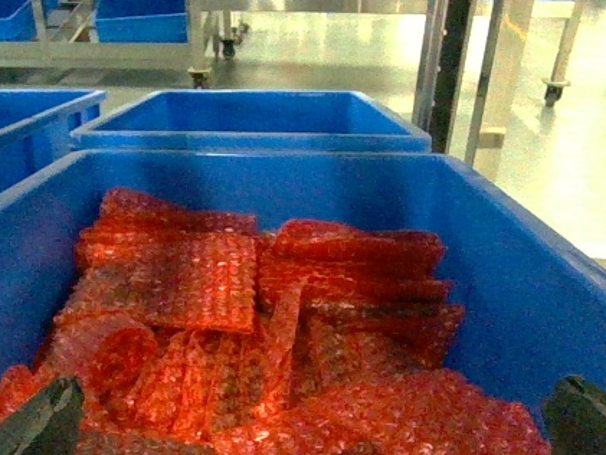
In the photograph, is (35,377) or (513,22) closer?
(35,377)

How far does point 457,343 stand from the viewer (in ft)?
1.42

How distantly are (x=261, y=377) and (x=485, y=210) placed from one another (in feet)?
0.64

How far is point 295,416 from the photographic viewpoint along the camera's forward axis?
11.19 inches

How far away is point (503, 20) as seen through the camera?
757mm

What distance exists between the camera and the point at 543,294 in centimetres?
31.5

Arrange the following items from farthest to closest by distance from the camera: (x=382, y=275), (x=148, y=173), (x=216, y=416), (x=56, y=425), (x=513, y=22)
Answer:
(x=513, y=22), (x=148, y=173), (x=382, y=275), (x=216, y=416), (x=56, y=425)

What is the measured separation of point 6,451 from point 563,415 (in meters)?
0.09

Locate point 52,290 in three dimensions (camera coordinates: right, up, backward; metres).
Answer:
(-0.188, -0.047, -0.419)

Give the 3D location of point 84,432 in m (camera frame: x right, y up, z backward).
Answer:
(-0.100, -0.094, -0.252)

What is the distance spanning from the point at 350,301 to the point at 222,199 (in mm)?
169

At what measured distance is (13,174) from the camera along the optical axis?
62.5 cm

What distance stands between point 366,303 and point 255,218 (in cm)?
13.0

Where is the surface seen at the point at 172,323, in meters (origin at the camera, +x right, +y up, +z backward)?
(-0.087, -0.063, -0.373)

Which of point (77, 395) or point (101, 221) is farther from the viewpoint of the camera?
point (101, 221)

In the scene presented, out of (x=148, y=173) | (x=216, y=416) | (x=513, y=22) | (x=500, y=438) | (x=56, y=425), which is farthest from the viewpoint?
(x=513, y=22)

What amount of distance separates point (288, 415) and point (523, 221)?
0.616ft

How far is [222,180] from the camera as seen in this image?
532 mm

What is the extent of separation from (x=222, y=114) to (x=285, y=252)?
0.57 meters

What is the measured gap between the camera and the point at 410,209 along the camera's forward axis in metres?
0.55

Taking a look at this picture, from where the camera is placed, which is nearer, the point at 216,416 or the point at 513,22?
the point at 216,416

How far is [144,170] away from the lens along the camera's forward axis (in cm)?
52.5

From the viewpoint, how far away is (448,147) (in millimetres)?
842
